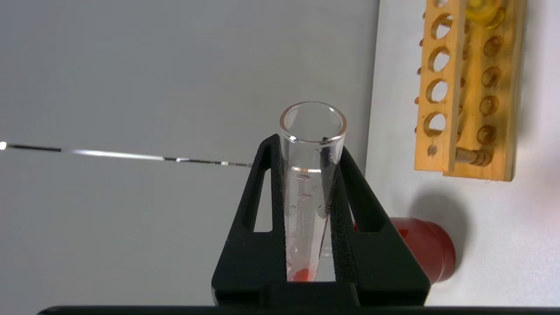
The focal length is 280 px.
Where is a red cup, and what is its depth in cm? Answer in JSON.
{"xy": [424, 250], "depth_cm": 29.1}
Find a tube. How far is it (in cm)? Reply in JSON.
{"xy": [306, 205], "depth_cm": 11.3}
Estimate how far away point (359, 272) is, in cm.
6.7
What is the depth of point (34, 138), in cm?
32.1
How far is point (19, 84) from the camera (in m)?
0.314
